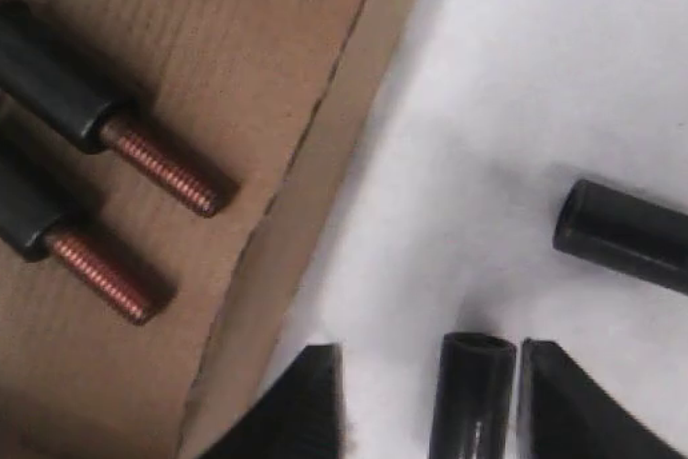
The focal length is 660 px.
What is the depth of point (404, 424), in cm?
16.5
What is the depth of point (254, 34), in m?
0.161
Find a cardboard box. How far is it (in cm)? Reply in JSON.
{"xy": [283, 207], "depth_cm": 12.3}
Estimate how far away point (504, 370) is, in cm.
15.1
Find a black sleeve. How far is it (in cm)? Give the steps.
Location: (472, 414)
Edges: (434, 410), (507, 419)
Size in pixels = √((507 − 434)² + (419 − 410)²) = 74 px
Actual size ≈ 1.7 cm
Depth = focal length × actual size ÷ size in pixels = 660 × 1.7 ÷ 74 = 15.2 cm
